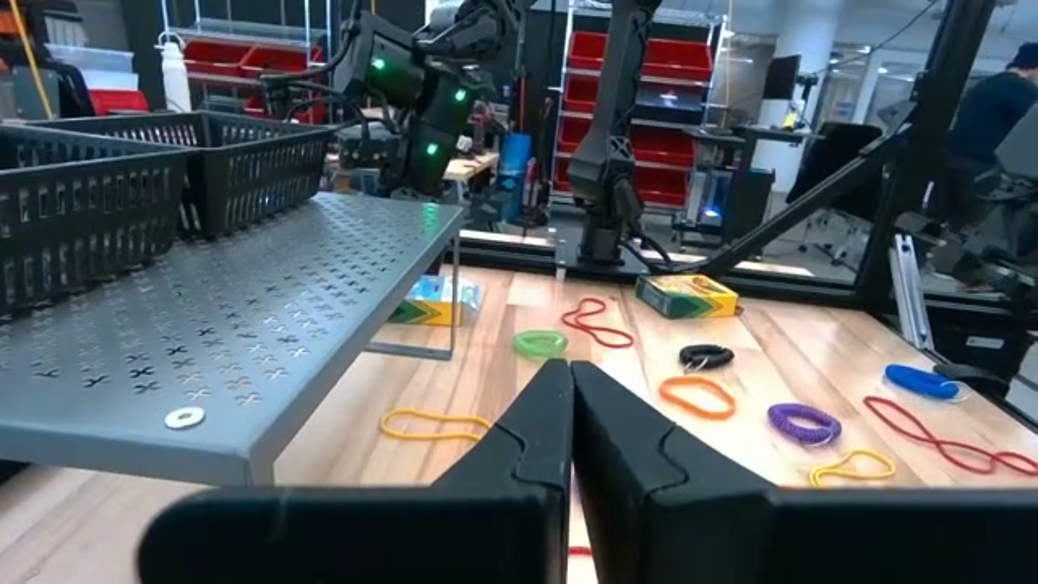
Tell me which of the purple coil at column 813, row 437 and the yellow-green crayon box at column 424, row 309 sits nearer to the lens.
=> purple coil
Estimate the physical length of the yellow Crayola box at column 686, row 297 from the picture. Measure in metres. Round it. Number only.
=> 0.12
